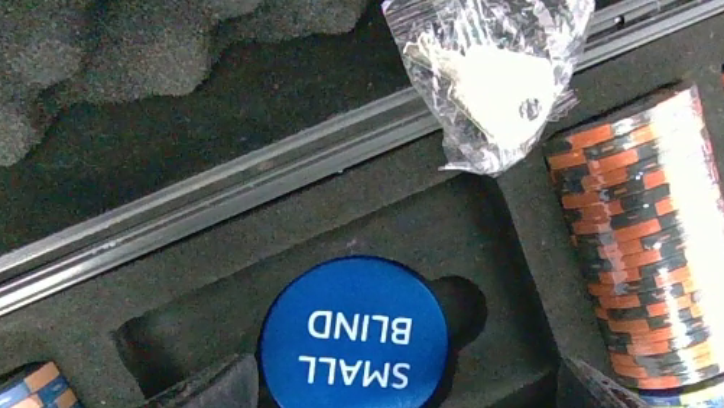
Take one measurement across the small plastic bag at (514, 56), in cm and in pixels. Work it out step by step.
Physical size ≈ 3.7 cm
Edge pixels: (419, 94), (586, 28)
Apparent size = √((586 − 419)² + (94 − 28)²) = 180 px
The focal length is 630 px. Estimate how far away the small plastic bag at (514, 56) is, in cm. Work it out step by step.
Depth = focal length × physical size / apparent size = 630 × 3.7 / 180 = 12.9 cm
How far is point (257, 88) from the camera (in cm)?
12.2
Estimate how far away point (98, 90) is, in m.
0.112
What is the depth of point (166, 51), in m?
0.110
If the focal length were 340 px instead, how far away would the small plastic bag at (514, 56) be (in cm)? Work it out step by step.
Depth = focal length × physical size / apparent size = 340 × 3.7 / 180 = 7.0 cm
